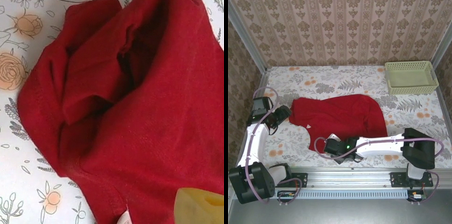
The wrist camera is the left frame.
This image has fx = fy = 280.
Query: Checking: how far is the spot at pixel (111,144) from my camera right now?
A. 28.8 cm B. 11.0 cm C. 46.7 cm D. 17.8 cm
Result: D
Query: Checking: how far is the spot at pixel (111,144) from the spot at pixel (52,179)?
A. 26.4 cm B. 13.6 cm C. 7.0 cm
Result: C
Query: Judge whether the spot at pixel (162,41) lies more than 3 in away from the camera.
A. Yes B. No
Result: A
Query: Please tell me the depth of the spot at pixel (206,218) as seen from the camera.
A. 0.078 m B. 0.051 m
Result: A
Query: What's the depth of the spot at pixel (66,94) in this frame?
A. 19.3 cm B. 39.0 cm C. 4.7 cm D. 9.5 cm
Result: A
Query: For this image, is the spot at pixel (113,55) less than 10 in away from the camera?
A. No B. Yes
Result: B
